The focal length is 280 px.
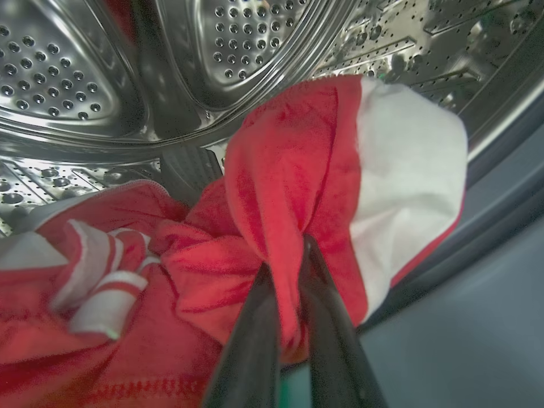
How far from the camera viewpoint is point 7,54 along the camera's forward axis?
0.246m

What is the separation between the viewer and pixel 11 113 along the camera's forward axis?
0.263m

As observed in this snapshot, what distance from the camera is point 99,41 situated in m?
0.265

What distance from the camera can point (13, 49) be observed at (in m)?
0.246

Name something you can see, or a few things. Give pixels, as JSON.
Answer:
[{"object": "washing machine", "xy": [43, 85]}]

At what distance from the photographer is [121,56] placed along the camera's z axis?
27.7 centimetres

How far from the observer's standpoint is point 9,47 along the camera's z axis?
24.4cm

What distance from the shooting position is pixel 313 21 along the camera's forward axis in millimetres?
303

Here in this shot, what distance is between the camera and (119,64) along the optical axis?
0.281 meters
